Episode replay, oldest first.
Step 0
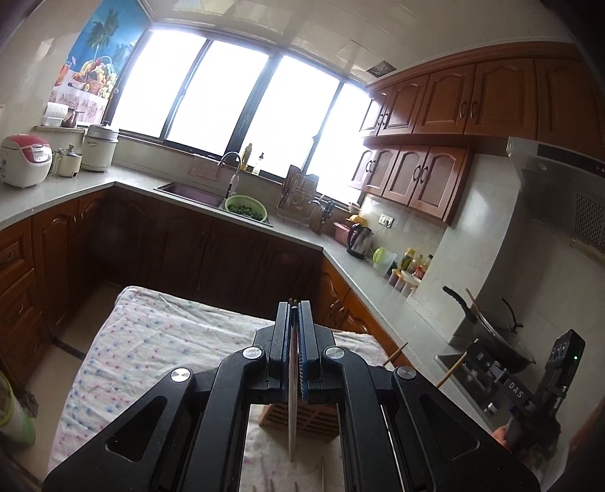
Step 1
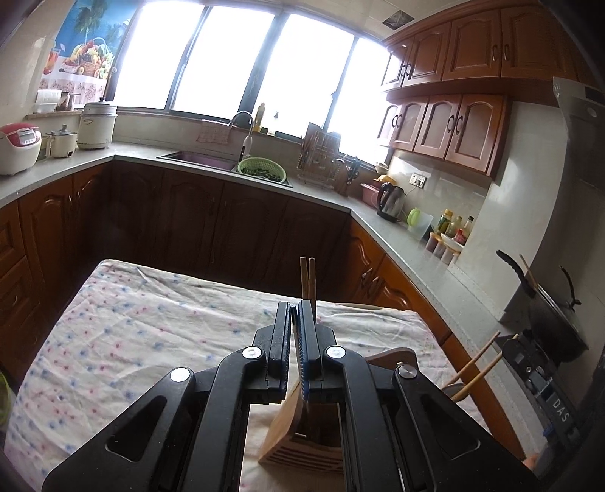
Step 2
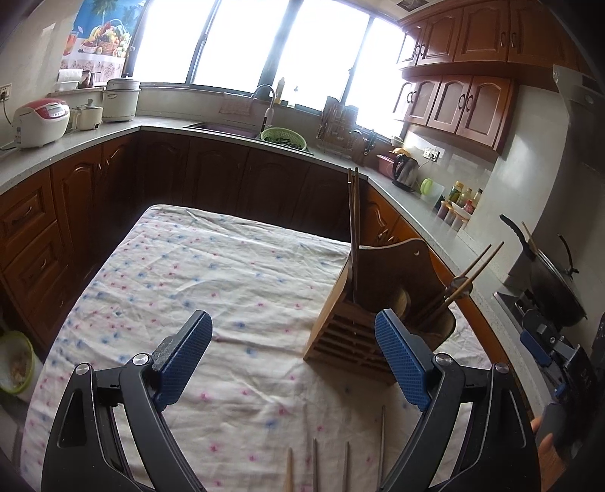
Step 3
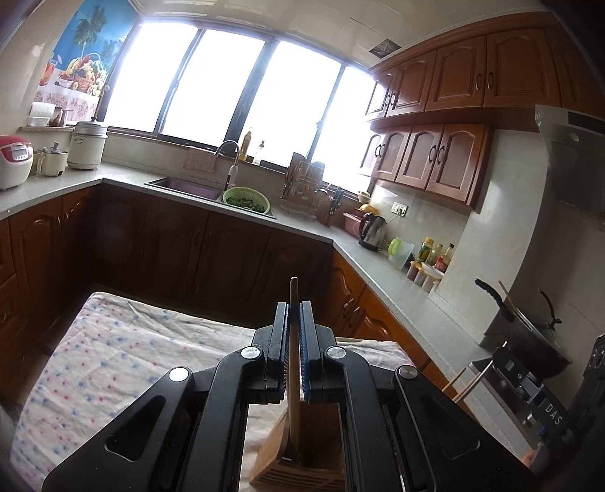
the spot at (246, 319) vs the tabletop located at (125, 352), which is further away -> spot at (246, 319)
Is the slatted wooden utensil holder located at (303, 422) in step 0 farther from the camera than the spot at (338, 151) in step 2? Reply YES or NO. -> NO
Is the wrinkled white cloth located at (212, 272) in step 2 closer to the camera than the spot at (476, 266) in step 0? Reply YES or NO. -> YES
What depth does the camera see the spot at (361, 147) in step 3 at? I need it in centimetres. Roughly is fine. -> 181
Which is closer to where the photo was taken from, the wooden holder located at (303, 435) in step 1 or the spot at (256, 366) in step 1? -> spot at (256, 366) in step 1
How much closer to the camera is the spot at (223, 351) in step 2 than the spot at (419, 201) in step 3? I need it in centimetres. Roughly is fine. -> 118
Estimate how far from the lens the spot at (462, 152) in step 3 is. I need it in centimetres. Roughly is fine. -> 82
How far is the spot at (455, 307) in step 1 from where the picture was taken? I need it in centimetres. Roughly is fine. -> 56
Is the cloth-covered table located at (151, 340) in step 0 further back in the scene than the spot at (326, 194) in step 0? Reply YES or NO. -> NO
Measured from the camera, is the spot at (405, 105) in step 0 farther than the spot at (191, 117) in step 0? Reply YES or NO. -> NO
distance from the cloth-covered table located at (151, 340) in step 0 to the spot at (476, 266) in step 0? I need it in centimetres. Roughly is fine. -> 115
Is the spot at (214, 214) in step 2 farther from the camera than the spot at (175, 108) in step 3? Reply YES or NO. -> NO
